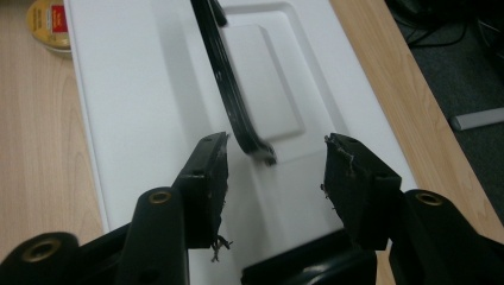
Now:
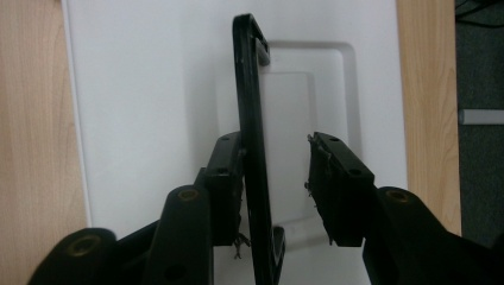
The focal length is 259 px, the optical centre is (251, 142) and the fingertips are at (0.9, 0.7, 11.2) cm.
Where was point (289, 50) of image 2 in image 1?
[241, 14]
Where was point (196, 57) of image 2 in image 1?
[168, 23]
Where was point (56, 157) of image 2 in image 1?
[65, 185]
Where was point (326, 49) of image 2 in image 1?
[271, 11]
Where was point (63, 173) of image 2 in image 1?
[72, 200]
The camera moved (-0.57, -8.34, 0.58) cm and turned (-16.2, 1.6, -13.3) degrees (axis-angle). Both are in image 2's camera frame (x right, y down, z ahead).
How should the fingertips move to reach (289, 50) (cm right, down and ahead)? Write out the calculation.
Same point in image 1: (241, 14)
Lens distortion: small
Without the rotation = (241, 14) rotated by (16.2, -1.6, 13.3) degrees = (277, -94)
Disparity in y = -94 − 50 = -144 px
Pixels from centre = -94 − 142 = -236 px
Depth = (focal length × move down − pixels from centre × move ahead) ÷ disparity = (259 × (-8.34) − (-236) × 0.58) ÷ (-144) = (-2160.06 − (-136.88)) ÷ (-144) = -2023.18 ÷ (-144) = 14.0 cm
Right of the camera = (x − centre x) × depth ÷ focal length = (289 − 251) × 14.0 ÷ 259 = 2.1 cm
Down from the camera = (y − centre y) × depth ÷ focal length = (50 − 142) × 14.0 ÷ 259 = -5.0 cm
From the fingertips = (right, down, depth) − fingertips = (2.1, -5.0, 14.0) − (0.9, 0.7, 11.2) = (1.2, -5.7, 2.8) cm
Is that point where the fingertips would close? no
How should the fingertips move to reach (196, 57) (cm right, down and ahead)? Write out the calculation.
Same point in image 1: (168, 23)
Lens distortion: small
Without the rotation = (168, 23) rotated by (16.2, -1.6, 13.3) degrees = (187, -106)
Disparity in y = -106 − 57 = -163 px
Pixels from centre = -106 − 142 = -248 px
Depth = (focal length × move down − pixels from centre × move ahead) ÷ disparity = (259 × (-8.34) − (-248) × 0.58) ÷ (-163) = (-2160.06 − (-143.84)) ÷ (-163) = -2016.22 ÷ (-163) = 12.4 cm
Right of the camera = (x − centre x) × depth ÷ focal length = (196 − 251) × 12.4 ÷ 259 = -2.6 cm
Down from the camera = (y − centre y) × depth ÷ focal length = (57 − 142) × 12.4 ÷ 259 = -4.1 cm
From the fingertips = (right, down, depth) − fingertips = (-2.6, -4.1, 12.4) − (0.9, 0.7, 11.2) = (-3.5, -4.8, 1.2) cm
Is that point where the fingertips would close? no
